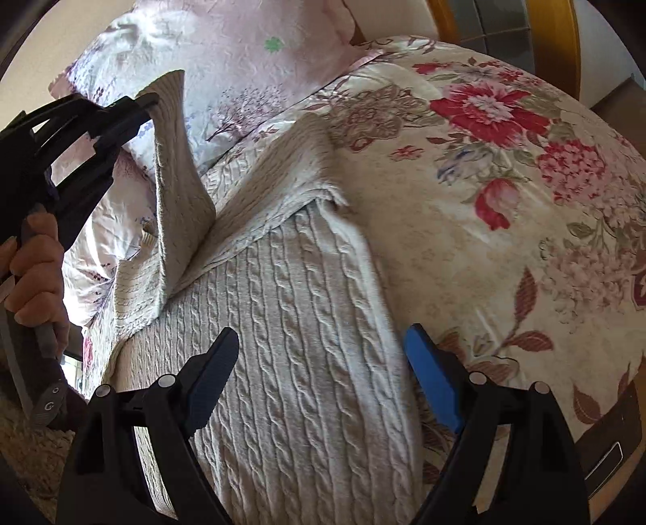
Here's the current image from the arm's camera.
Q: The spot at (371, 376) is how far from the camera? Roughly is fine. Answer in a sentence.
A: The estimated depth of the spot at (371, 376) from the camera is 12 cm.
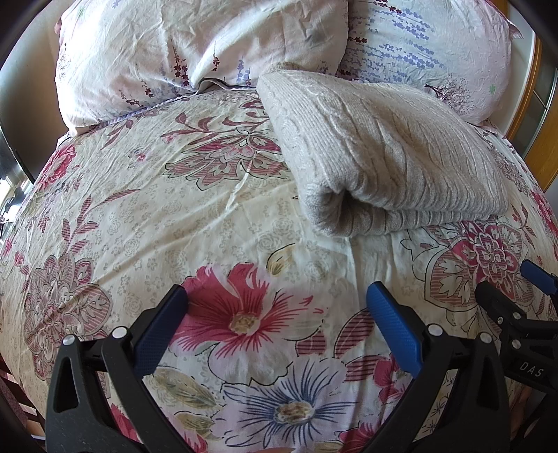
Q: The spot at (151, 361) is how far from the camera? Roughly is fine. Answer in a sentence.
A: The estimated depth of the spot at (151, 361) from the camera is 6 cm.
